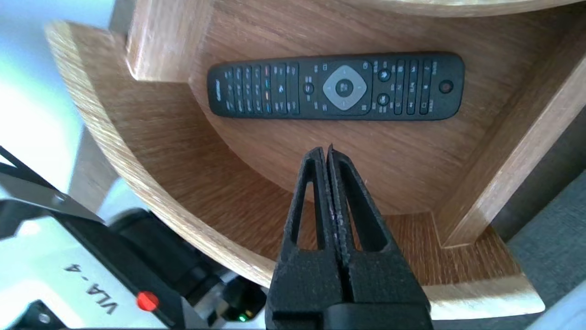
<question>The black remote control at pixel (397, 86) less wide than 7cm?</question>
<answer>Yes</answer>
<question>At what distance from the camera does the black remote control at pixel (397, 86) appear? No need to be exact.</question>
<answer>21cm</answer>
